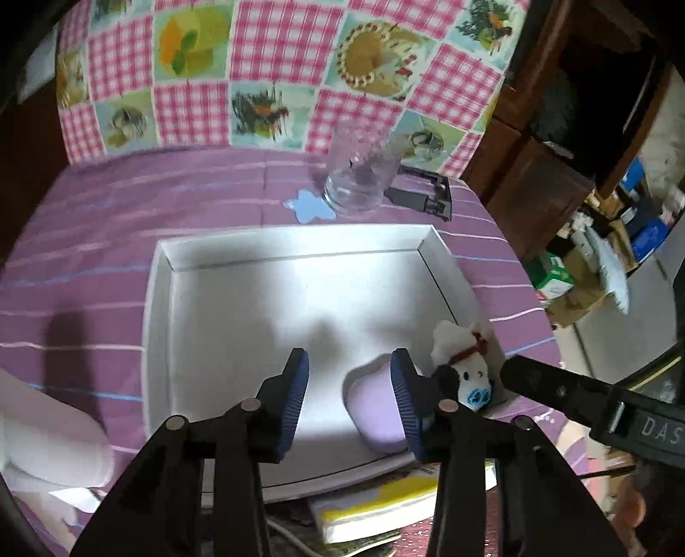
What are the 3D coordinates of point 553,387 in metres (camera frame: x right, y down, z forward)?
(0.091, 0.044, 0.084)

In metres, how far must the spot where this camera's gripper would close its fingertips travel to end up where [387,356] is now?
0.09

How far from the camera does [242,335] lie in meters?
0.19

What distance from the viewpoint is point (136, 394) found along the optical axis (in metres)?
0.14

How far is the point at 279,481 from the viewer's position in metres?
0.14

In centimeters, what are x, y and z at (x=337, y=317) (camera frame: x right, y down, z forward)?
(-0.9, 2.5, 21.9)

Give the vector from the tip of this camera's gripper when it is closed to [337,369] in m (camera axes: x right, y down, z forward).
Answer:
(-0.008, 0.027, 0.063)

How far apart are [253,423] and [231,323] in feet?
0.46

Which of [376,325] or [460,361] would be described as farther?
[376,325]

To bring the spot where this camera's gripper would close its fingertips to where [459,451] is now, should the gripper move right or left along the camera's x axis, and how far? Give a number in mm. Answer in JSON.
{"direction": "right", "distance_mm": 30}

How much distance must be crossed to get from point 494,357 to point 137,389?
292 millimetres

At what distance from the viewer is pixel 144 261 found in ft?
0.67

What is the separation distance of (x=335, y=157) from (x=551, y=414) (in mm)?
371

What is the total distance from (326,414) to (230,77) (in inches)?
15.49

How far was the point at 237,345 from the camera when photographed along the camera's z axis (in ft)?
0.61

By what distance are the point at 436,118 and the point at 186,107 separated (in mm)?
371

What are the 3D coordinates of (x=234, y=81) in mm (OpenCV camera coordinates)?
(-149, -270, 241)

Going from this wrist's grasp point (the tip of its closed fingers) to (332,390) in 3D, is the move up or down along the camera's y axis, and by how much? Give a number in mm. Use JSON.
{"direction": "down", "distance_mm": 41}

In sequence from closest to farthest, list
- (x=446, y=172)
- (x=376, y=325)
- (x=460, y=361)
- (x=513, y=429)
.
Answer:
(x=513, y=429), (x=460, y=361), (x=376, y=325), (x=446, y=172)

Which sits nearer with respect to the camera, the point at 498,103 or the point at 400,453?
the point at 400,453

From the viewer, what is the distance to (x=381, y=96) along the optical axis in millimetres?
292

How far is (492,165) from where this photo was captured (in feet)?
1.41

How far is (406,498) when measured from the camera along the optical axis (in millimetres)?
92

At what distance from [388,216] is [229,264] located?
0.20m

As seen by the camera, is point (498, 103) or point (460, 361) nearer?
point (460, 361)

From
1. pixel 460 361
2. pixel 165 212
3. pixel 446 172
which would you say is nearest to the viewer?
pixel 460 361

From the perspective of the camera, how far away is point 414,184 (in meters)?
0.38
